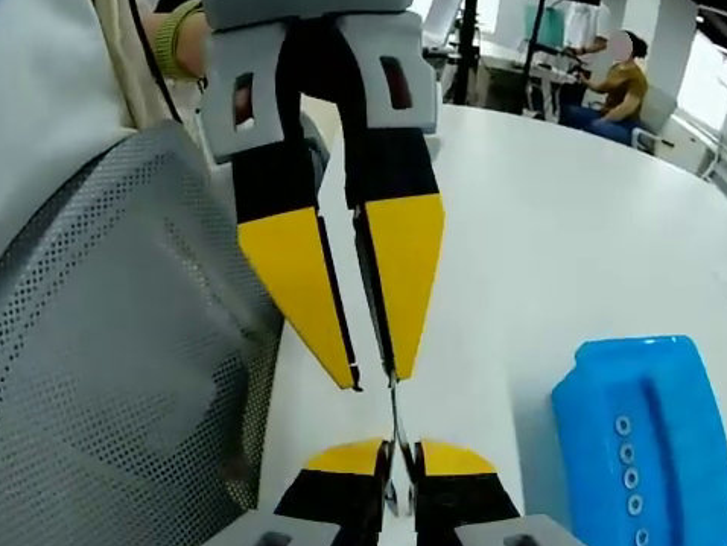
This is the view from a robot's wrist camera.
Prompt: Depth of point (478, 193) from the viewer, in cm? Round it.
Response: Its depth is about 34 cm.

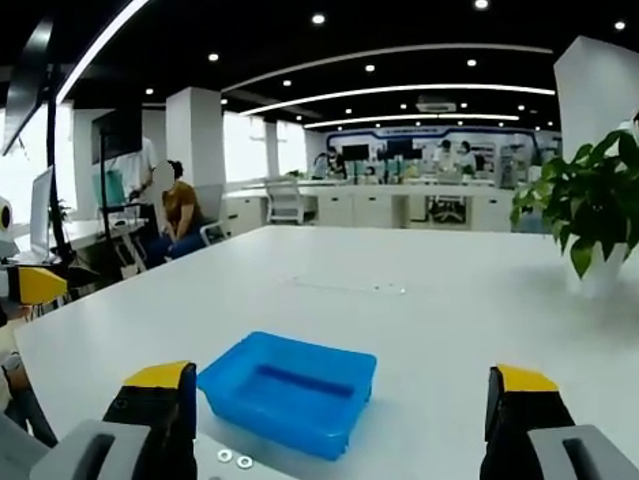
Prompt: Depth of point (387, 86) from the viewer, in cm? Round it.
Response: Its depth is about 432 cm.

